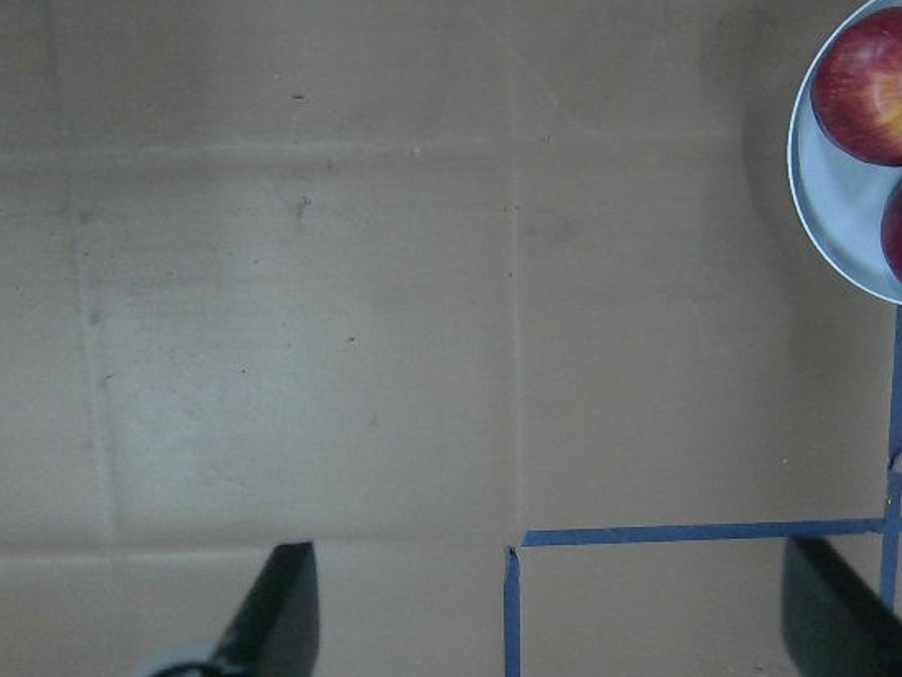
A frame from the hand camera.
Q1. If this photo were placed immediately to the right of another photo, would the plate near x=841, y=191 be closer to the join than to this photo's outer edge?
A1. no

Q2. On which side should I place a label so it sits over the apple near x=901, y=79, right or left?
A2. right

